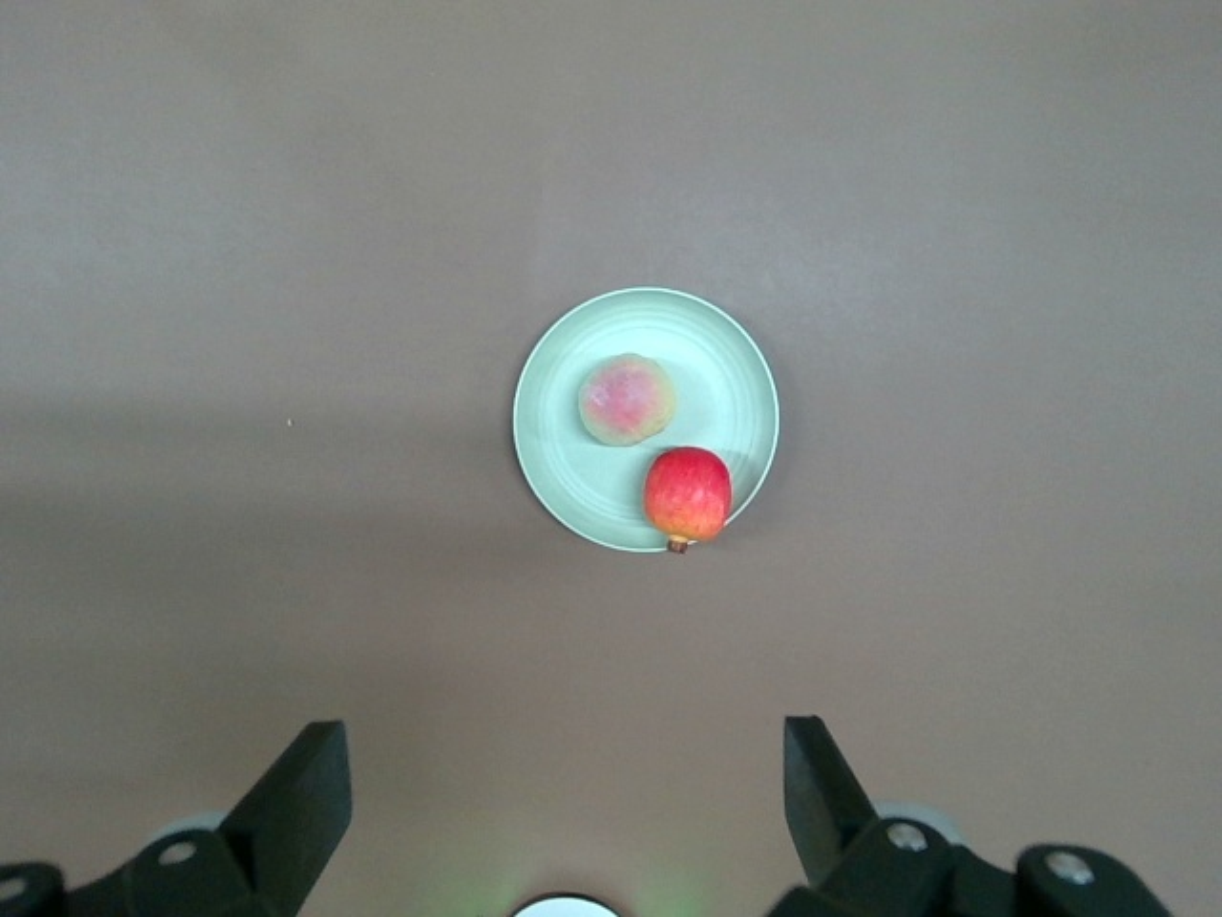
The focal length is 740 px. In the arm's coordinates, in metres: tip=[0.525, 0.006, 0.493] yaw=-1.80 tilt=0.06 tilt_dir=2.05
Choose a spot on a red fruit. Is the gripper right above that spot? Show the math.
Red fruit: at (690, 478)
Spot straight below the gripper: (623, 442)
Gap right in the image ≈ 0.054 m
Gap up in the image ≈ -0.020 m
Image right, in the arm's axes = (cos(yaw), sin(yaw)) = (cos(-1.80), sin(-1.80)) = (-0.227, -0.974)
Image up, in the arm's axes = (-sin(yaw), cos(yaw)) = (0.974, -0.227)
Move = gap right × image right + gap up × image up = 0.054 × (-0.227, -0.974) + (-0.020) × (0.974, -0.227) = (-0.032, -0.048) m
New position = tip + move = (0.525, 0.006) + (-0.032, -0.048) = (0.493, -0.042) m
Length of the move = √((-0.032)² + (-0.048)²) = 0.058 m
Lined up (within 0.02 m)? 0.058 ≥ 0.02, so no
